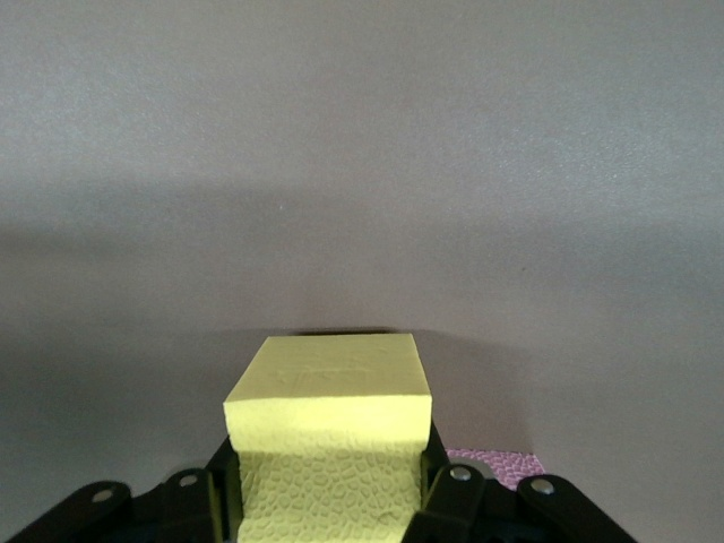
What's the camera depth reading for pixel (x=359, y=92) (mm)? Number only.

178

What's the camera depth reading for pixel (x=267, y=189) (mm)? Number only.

185

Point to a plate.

No plate in view

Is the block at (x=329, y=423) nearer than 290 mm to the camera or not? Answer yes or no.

Yes

